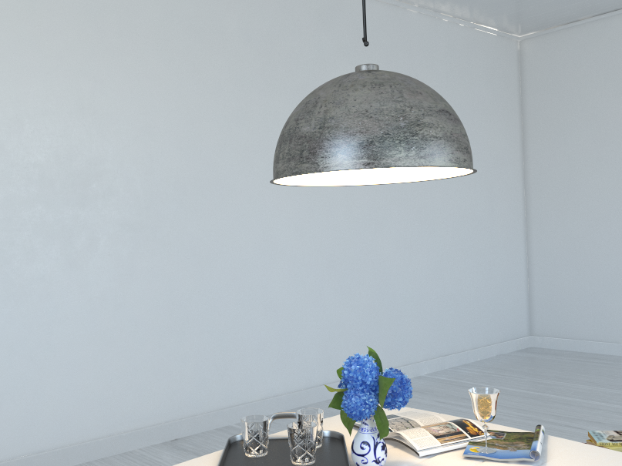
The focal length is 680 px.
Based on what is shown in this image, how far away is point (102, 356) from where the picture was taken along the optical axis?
453 cm

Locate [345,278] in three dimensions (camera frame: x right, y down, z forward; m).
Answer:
(0.31, 0.41, 6.14)

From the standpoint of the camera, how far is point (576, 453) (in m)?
2.16

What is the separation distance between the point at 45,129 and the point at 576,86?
586 centimetres

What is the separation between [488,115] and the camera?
7769 mm

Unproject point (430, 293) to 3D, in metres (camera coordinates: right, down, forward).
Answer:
(1.21, 0.62, 6.96)

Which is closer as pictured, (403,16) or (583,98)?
(403,16)

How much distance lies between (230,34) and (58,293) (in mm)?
2408

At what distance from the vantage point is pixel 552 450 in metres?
2.19

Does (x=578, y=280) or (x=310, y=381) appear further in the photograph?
(x=578, y=280)

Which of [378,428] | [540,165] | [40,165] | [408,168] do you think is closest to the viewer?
[378,428]

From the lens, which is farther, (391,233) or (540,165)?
(540,165)

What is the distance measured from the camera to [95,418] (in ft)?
14.7

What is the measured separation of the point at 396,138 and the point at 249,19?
4076 millimetres

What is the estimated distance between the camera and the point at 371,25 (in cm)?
648

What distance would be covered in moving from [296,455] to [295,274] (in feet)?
12.0

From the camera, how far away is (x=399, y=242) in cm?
666

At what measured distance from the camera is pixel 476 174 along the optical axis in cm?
758

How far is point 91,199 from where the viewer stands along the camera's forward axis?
4516mm

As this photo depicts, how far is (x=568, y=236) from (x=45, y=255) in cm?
583

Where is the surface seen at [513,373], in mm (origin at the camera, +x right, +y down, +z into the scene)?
(1967, 1372, 6713)

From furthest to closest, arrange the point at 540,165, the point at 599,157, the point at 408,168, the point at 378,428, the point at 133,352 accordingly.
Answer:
the point at 540,165
the point at 599,157
the point at 133,352
the point at 408,168
the point at 378,428

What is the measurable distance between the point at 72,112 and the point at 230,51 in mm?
1440
